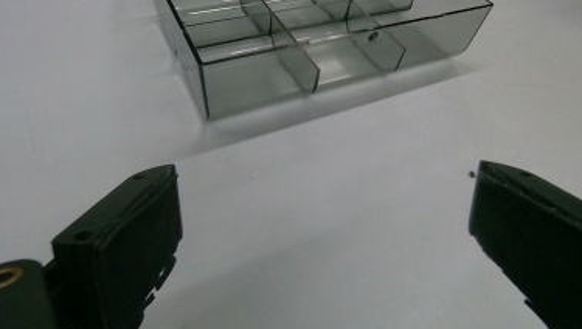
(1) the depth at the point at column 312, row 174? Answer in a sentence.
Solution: The depth is 172 mm.
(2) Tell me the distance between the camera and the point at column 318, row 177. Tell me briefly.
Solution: Approximately 171 mm.
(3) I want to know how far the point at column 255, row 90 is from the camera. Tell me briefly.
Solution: Around 177 mm.
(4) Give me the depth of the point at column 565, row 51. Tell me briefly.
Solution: Close to 267 mm.
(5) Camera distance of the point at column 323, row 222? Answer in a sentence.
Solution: It's 156 mm away.
